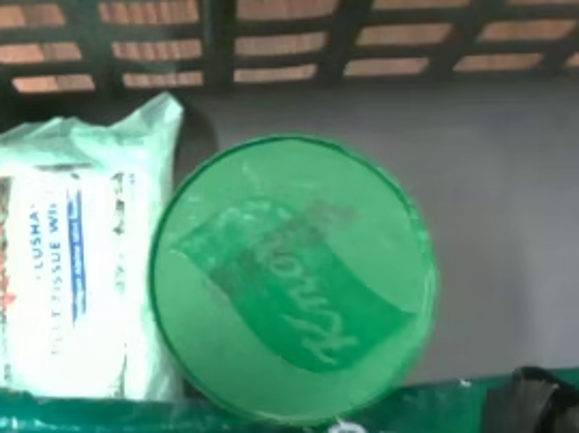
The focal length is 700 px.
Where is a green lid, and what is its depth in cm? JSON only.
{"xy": [292, 275], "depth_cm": 15.6}
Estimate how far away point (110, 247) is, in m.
0.22
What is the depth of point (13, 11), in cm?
17.8
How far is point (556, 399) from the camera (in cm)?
8.4
